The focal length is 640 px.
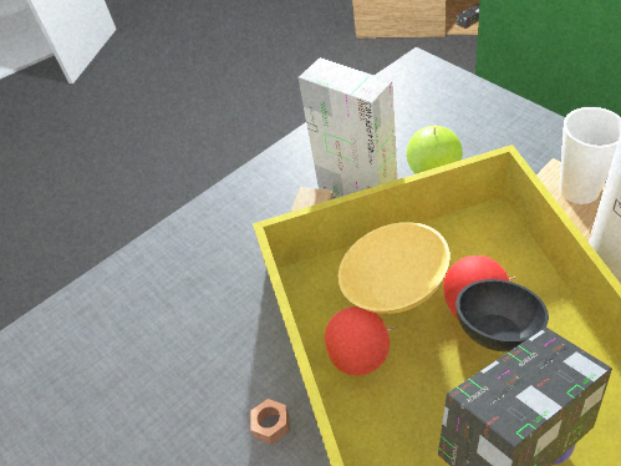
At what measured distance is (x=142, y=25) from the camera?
2401 millimetres

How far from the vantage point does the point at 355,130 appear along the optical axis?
0.675 metres

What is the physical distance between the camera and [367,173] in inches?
28.13

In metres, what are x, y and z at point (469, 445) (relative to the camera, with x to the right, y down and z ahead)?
(0.116, 0.155, 0.458)

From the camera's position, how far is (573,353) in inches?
19.42

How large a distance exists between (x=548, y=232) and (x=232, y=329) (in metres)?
0.348

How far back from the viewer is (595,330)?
0.614 meters

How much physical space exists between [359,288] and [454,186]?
0.174 meters

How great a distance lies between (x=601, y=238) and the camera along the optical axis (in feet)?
1.980

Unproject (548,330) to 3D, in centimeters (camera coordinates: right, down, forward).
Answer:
(19.8, 8.2, 51.7)

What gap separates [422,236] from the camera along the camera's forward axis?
63.8 centimetres

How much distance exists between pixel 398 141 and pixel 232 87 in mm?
1346

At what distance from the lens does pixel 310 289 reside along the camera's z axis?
2.294 ft
